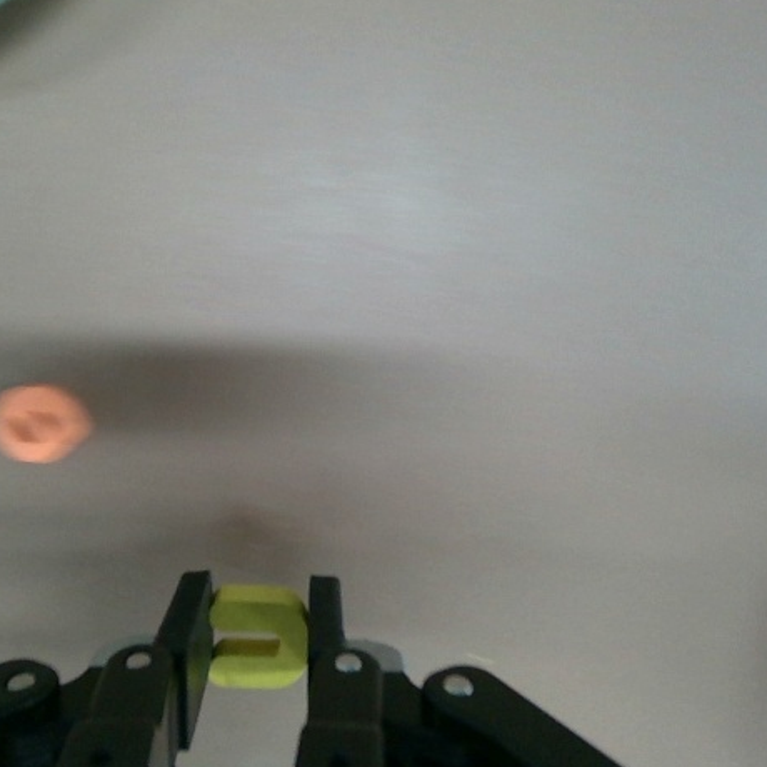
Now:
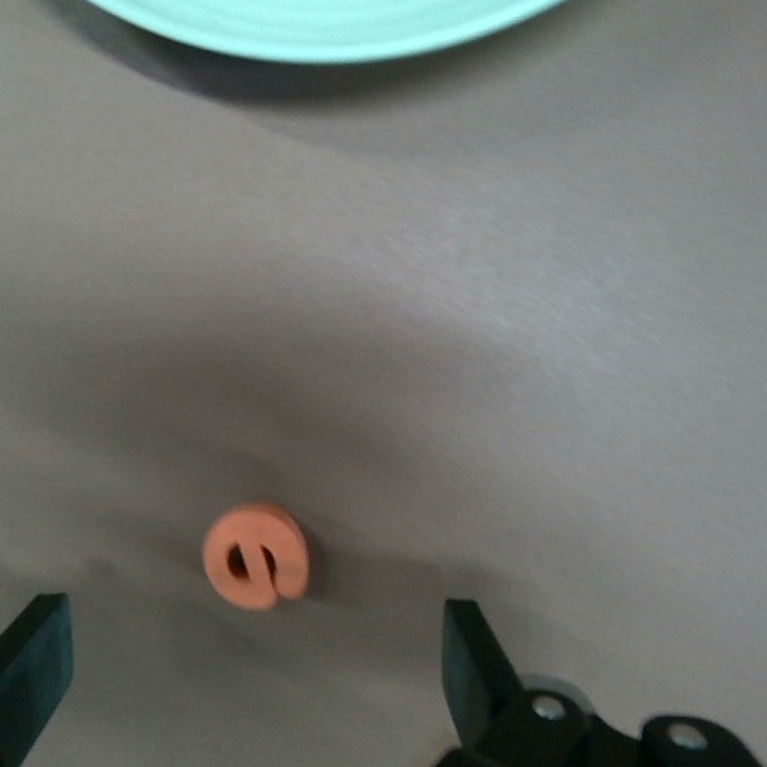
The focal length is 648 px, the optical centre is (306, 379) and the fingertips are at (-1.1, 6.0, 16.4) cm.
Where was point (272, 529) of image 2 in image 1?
[37, 396]
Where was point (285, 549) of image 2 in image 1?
[58, 407]
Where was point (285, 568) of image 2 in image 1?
[67, 419]
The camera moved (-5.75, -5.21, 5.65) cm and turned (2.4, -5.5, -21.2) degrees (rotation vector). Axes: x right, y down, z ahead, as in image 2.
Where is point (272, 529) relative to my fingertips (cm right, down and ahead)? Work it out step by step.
Match in image 1: (37, 396)
Lens distortion: small
With the camera's turn undone = (37, 396) rotated by (-2.4, 5.5, 21.2) degrees = (113, 338)
Shift in y = 338 - 529 = -191 px
Pixels from centre = 338 - 379 = -41 px
Depth = (focal length * move down - pixels from centre * move ahead) / shift = (648 * (-5.21) - (-41) * 5.65) / (-191) = (-3376.08 - (-231.65)) / (-191) = -3144.43 / (-191) = 16.5 cm
Right of the camera = (x - centre x) * depth / focal length = (272 - 306) * 16.5 / 648 = -0.9 cm
Down from the camera = (y - centre y) * depth / focal length = (529 - 379) * 16.5 / 648 = 3.8 cm
Offset = (right, down, depth) - fingertips = (-0.9, 3.8, 16.5) - (-1.1, 6.0, 16.4) = (0.2, -2.2, 0.1) cm
Between the fingers? no
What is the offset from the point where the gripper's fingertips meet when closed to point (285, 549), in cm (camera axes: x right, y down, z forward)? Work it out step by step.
Match in image 1: (58, 407)
Lens distortion: small
With the camera's turn undone = (58, 407) rotated by (-2.4, 5.5, 21.2) degrees = (127, 355)
Shift in y = 355 - 549 = -194 px
Pixels from centre = 355 - 379 = -24 px
Depth = (focal length * move down - pixels from centre * move ahead) / shift = (648 * (-5.21) - (-24) * 5.65) / (-194) = (-3376.08 - (-135.6)) / (-194) = -3240.48 / (-194) = 16.7 cm
Right of the camera = (x - centre x) * depth / focal length = (285 - 306) * 16.7 / 648 = -0.5 cm
Down from the camera = (y - centre y) * depth / focal length = (549 - 379) * 16.7 / 648 = 4.4 cm
Offset = (right, down, depth) - fingertips = (-0.5, 4.4, 16.7) - (-1.1, 6.0, 16.4) = (0.6, -1.6, 0.3) cm
Between the fingers? maybe
